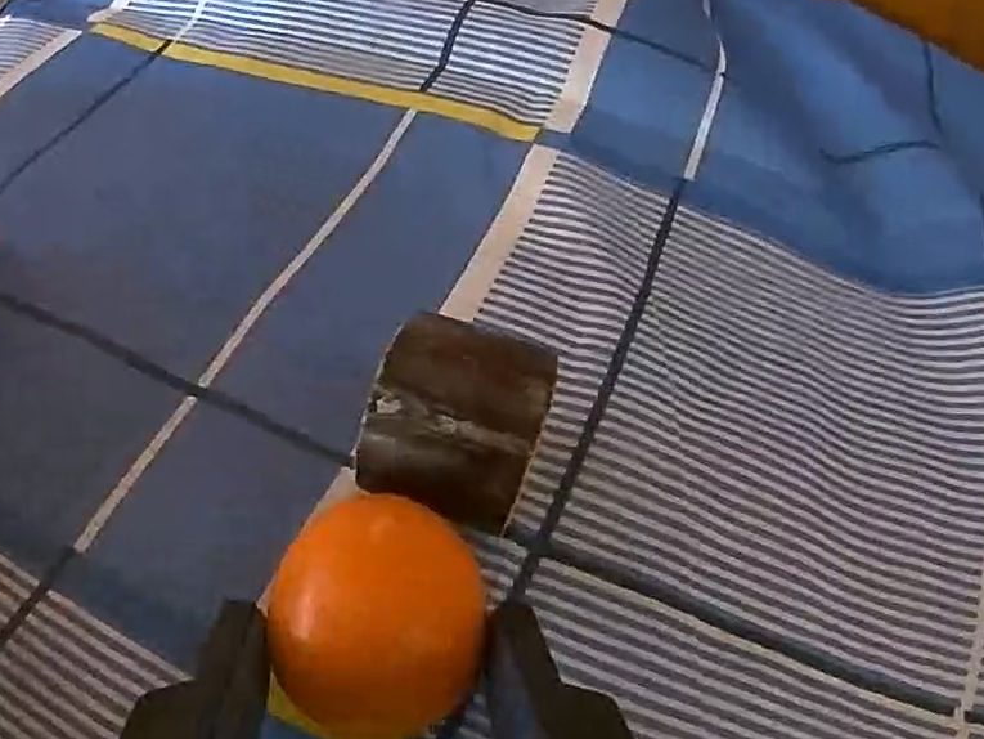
(1) How wide is the orange @ (373, 609), for grasping purposes (mm)?
Solution: Approx. 32 mm
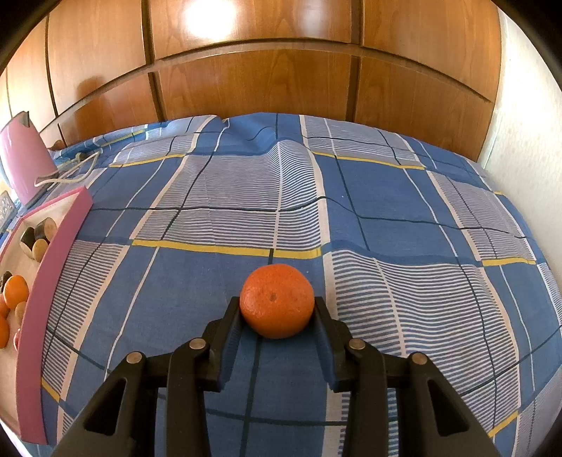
(2) How wide is the tangerine @ (276, 295), for grasping purposes (mm)?
Solution: Approx. 36 mm
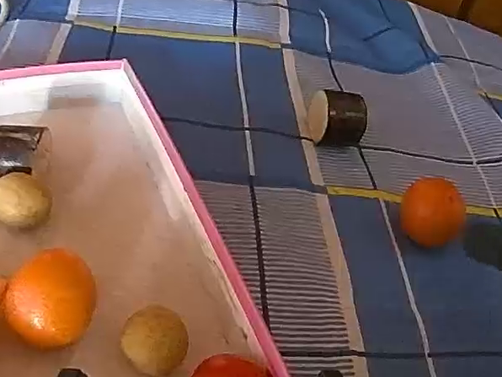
(3) How wide is the small yellowish fruit @ (152, 340), for grasping purposes (mm)?
Solution: Approx. 26 mm
